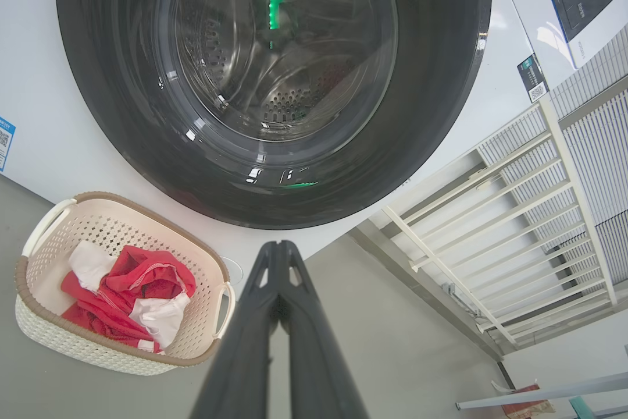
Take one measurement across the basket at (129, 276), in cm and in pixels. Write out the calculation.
Physical size ≈ 25.3 cm
Endpoints: (91, 363), (157, 215)
Size in the image = √((157 − 91)² + (363 − 215)²) = 162 px
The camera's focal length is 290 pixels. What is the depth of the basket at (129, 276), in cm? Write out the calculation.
Distance from the camera = focal length × physical size ÷ size in the image = 290 × 25.3 ÷ 162 = 45.3 cm
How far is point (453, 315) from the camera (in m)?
2.171
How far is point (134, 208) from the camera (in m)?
0.502
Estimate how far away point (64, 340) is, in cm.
36.0
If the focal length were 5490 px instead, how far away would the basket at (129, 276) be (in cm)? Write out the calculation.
Distance from the camera = focal length × physical size ÷ size in the image = 5490 × 25.3 ÷ 162 = 857.4 cm
